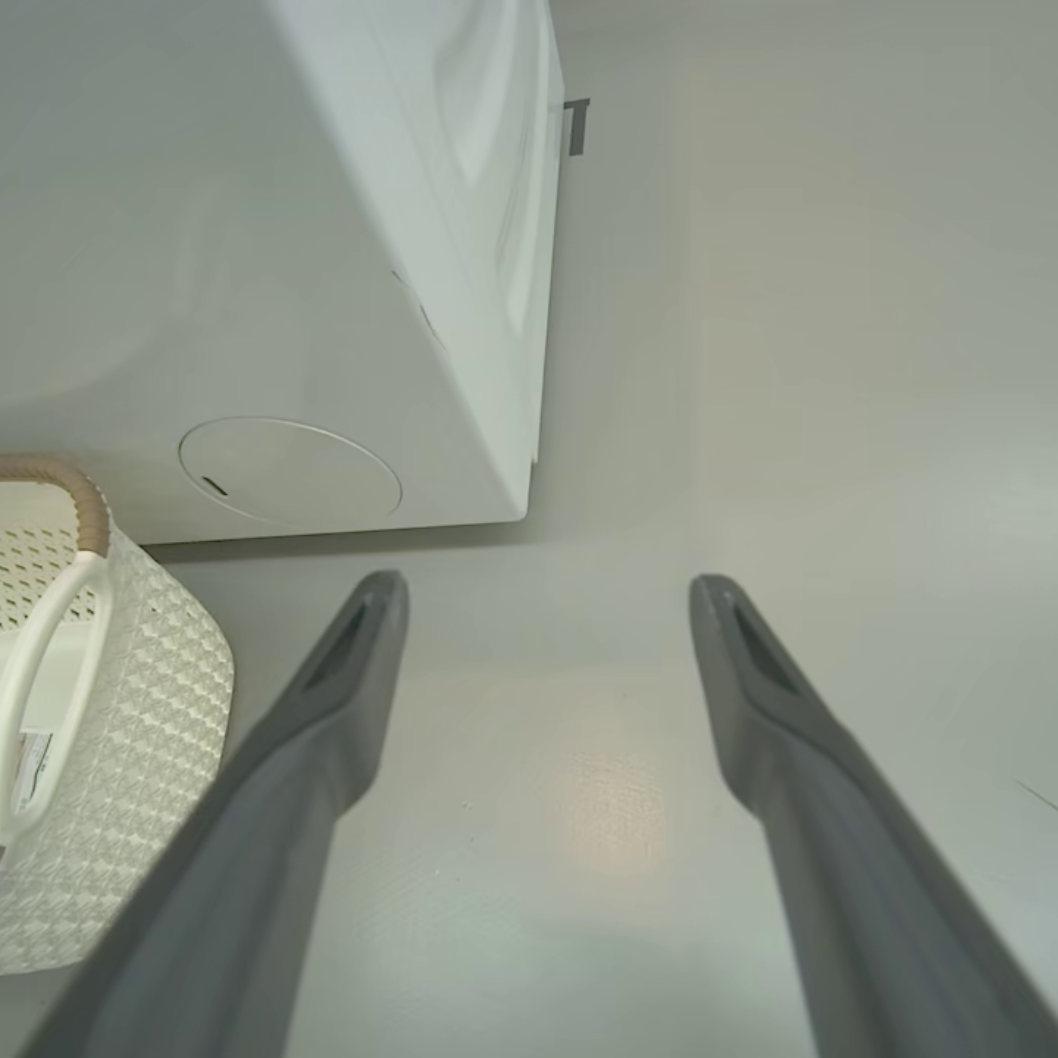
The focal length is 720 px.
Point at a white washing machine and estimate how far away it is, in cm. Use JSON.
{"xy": [243, 221], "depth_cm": 22.2}
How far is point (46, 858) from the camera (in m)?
0.26
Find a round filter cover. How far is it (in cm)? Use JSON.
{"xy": [291, 472], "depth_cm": 34.7}
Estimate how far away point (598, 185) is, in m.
0.55
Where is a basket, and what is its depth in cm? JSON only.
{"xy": [137, 707], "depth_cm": 30.4}
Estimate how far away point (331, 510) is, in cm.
38.1
